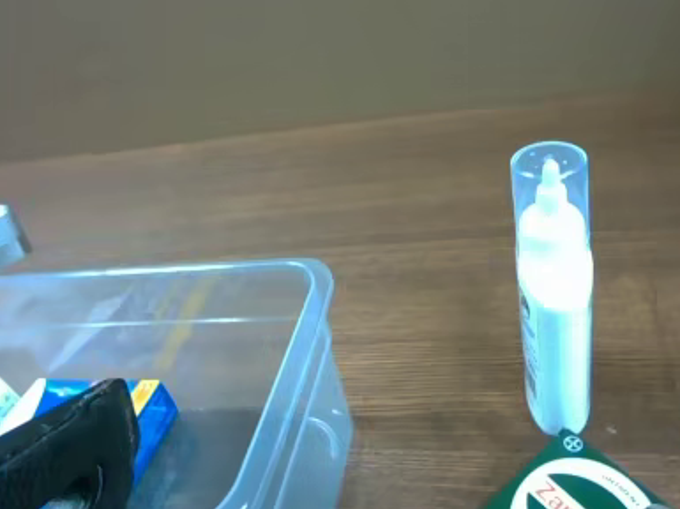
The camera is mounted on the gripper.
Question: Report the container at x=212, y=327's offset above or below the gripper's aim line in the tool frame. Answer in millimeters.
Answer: down: 112 mm

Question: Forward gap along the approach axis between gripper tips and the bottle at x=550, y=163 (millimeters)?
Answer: 126 mm

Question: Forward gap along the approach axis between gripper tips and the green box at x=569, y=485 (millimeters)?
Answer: 85 mm

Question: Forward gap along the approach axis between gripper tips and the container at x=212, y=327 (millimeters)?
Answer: 169 mm

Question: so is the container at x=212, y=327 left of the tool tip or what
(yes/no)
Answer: yes

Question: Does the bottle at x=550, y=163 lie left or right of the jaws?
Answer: right

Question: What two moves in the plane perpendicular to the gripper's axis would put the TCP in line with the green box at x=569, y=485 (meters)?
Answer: right: 0.056 m, down: 0.123 m

